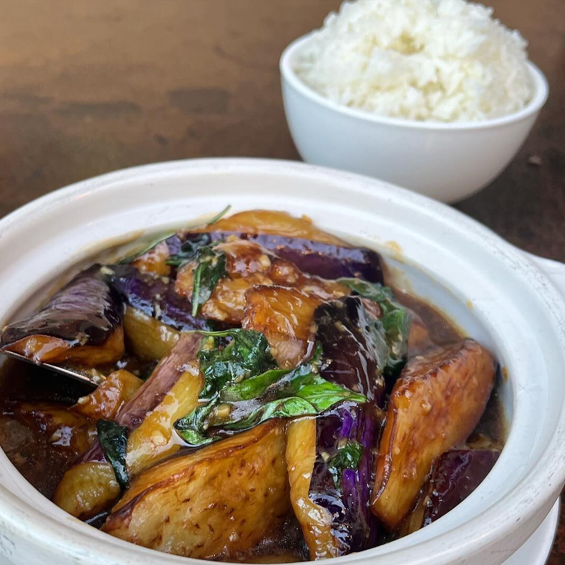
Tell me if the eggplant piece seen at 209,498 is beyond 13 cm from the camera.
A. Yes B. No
A
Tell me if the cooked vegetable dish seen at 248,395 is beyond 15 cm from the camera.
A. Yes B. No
A
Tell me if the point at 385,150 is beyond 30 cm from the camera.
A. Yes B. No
A
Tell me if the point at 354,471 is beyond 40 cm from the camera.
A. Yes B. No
B
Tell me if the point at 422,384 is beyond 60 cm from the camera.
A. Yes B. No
B
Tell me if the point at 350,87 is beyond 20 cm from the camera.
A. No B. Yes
B
